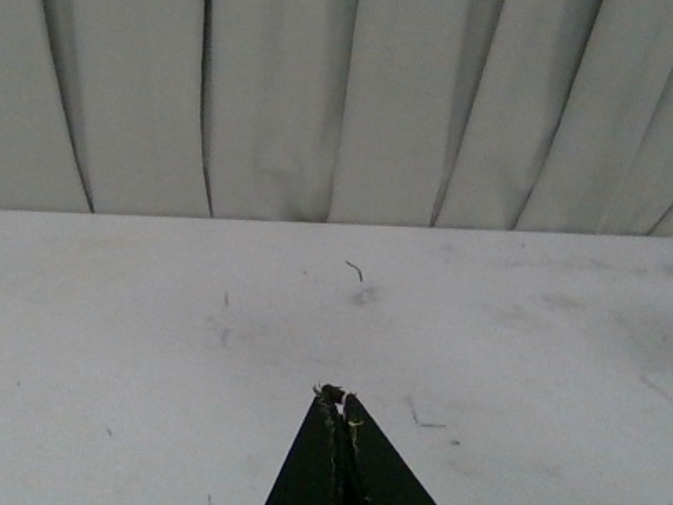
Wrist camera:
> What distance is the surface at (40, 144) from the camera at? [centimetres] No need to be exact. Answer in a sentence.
In this image, the depth of the surface at (40, 144) is roughly 60 cm.
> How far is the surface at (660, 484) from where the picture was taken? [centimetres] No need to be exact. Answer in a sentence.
The z-distance from the camera to the surface at (660, 484) is 45 cm.
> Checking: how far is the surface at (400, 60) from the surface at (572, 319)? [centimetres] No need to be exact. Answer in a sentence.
As the crow flies, the surface at (400, 60) to the surface at (572, 319) is 27 cm.
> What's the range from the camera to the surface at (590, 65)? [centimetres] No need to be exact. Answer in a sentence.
As far as I can tell, the surface at (590, 65) is 59 cm from the camera.
